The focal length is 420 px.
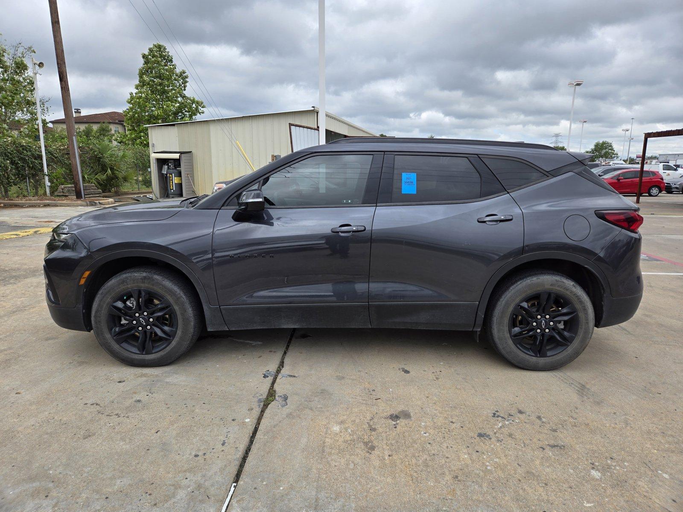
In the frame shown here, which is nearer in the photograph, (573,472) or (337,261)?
(573,472)

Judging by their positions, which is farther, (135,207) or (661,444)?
(135,207)

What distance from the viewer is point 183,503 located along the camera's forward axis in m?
1.95

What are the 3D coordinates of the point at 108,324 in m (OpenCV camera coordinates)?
(-1.74, 0.51, 3.14)

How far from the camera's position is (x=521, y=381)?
10.1 ft

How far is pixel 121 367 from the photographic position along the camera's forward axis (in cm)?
327

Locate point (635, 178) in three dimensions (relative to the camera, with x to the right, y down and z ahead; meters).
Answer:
(16.13, -4.28, 23.11)

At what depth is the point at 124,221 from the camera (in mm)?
3133

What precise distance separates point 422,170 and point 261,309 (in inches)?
63.0

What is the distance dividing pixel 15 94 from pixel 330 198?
31.4 metres

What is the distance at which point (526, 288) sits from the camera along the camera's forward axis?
3076 mm

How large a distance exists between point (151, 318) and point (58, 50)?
17275 millimetres

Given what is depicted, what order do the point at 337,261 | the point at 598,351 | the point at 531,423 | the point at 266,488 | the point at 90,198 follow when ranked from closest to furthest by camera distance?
the point at 266,488 → the point at 531,423 → the point at 337,261 → the point at 598,351 → the point at 90,198

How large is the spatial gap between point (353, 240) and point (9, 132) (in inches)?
1126

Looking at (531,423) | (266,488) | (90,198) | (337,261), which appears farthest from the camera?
(90,198)

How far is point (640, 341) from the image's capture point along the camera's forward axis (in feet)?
12.6

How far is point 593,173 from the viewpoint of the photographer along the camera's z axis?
3.28 metres

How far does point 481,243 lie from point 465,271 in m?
0.23

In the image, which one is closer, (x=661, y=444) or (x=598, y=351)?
(x=661, y=444)

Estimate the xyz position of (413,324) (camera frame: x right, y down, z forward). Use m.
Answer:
(0.54, 0.51, 3.18)

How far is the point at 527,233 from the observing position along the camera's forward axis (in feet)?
9.89

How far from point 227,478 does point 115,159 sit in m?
21.5

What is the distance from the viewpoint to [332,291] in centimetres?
311
